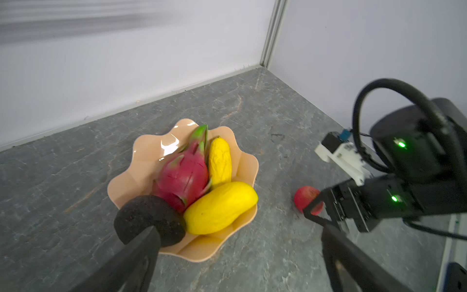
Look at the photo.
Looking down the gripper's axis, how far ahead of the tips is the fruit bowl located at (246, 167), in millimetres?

Approximately 221 mm.

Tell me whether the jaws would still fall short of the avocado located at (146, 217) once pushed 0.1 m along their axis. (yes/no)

No.

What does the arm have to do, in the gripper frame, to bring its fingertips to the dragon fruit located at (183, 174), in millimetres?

The fingertips will meet the dragon fruit located at (183, 174) after a gripper-frame move of 83 mm to the left, 73 mm down and 158 mm forward.

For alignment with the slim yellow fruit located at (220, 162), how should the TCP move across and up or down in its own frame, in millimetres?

Aligning the claw with the slim yellow fruit located at (220, 162) in the gripper's frame takes 26 mm to the left and 83 mm down.

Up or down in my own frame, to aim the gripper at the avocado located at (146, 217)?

To aim directly at the avocado located at (146, 217), the end effector must shift, in its own frame, down.

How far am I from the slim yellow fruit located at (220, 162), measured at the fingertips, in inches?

Around 8.8 in to the slim yellow fruit located at (220, 162).

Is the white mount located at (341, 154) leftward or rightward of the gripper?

Right, I think.

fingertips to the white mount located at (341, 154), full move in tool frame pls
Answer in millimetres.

The fingertips will meet the white mount located at (341, 154) after a gripper-frame move of 178 mm to the right, 48 mm down and 173 mm forward.

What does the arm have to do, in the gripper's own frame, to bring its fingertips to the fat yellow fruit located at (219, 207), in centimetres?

The fingertips will meet the fat yellow fruit located at (219, 207) after a gripper-frame move of 2.2 cm to the left, 10.4 cm down and 12.2 cm forward.

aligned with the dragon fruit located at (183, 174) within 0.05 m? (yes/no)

No.

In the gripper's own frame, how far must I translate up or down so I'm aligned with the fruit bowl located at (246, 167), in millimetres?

In gripper coordinates, the vertical correction needed to align with the fruit bowl located at (246, 167) is 104 mm down.

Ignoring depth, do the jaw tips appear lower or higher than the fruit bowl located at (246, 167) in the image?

In the image, the jaw tips appear lower than the fruit bowl located at (246, 167).

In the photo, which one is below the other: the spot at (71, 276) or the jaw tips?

In the photo, the spot at (71, 276) is below the jaw tips.

